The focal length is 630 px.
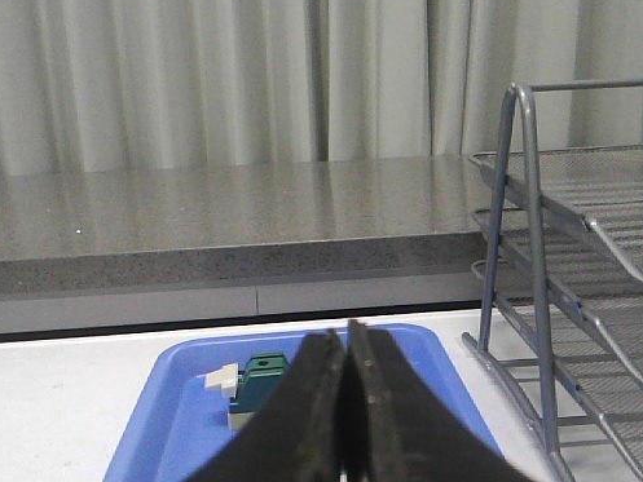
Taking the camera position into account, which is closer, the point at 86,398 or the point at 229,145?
the point at 86,398

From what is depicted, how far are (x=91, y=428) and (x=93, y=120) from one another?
2.612 feet

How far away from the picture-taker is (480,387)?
57.1 centimetres

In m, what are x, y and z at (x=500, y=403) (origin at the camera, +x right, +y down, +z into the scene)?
(0.153, 0.139, 0.543)

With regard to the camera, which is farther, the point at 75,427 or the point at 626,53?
the point at 626,53

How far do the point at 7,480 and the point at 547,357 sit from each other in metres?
0.401

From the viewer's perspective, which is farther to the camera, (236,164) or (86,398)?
(236,164)

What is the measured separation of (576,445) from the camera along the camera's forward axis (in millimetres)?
478

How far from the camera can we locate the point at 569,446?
47.7 cm

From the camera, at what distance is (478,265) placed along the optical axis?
26.29 inches

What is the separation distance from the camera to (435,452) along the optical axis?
7.5 centimetres

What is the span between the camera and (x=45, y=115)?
1.224m

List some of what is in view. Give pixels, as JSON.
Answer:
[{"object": "rack", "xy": [629, 279]}]

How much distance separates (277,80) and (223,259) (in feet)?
1.927

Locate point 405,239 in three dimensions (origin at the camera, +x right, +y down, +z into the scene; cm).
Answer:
(9.5, -0.1, 71.2)

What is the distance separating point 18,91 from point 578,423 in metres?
1.110

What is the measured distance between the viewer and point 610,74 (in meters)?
1.219

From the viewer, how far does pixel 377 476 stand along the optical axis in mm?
78
